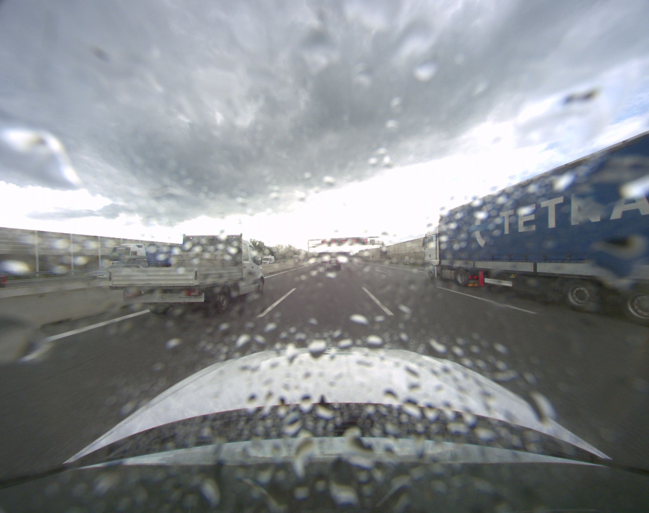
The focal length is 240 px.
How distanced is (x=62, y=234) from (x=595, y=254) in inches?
2037

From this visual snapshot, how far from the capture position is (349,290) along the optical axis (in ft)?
37.4

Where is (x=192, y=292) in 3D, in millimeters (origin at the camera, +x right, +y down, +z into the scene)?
(-3011, 825, 5356)

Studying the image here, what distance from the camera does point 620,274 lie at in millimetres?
5468

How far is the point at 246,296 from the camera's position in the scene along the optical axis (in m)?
8.76

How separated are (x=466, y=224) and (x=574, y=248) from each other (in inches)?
212

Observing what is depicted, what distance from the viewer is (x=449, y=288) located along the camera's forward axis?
11.6 meters

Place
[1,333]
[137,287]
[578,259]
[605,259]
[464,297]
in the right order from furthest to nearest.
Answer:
[464,297] > [578,259] > [605,259] > [1,333] > [137,287]

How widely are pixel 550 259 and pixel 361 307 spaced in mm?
5771

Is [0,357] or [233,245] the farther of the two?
[233,245]

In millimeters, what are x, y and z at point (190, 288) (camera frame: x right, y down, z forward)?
(-2960, 703, 5201)

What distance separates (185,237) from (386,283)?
10803 millimetres

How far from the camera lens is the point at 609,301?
580 centimetres

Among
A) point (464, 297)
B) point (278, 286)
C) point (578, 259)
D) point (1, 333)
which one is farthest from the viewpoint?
point (278, 286)

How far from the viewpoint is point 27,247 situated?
29.9 metres

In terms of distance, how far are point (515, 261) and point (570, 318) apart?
3.26 m

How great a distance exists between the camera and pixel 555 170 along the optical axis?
7.04m

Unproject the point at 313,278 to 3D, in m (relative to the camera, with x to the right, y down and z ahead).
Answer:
(-1.18, 1.77, 18.68)

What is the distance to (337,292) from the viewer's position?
10675 mm

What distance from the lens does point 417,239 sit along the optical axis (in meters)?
56.9

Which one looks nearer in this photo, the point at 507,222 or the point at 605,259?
the point at 605,259

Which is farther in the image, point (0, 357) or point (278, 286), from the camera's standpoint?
point (278, 286)

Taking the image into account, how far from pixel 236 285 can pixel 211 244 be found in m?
1.79
